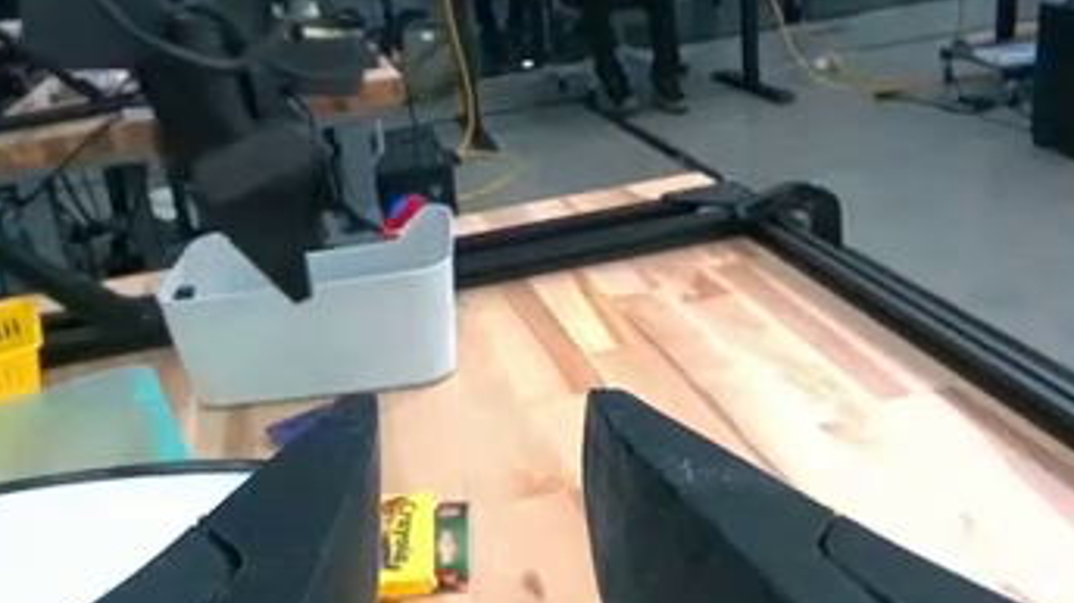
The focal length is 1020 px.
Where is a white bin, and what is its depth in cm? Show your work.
Position in the image: (266, 348)
Edge pixels: (170, 328), (455, 291)
Apparent size = sqrt((455 - 170)**2 + (328 - 291)**2) = 287 px
Physical size ~ 18.4 cm
Distance = focal length * physical size / apparent size = 1020 * 18.4 / 287 = 65.4 cm
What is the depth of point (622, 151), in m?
3.994
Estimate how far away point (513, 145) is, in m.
4.316
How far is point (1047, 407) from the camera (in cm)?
50.9
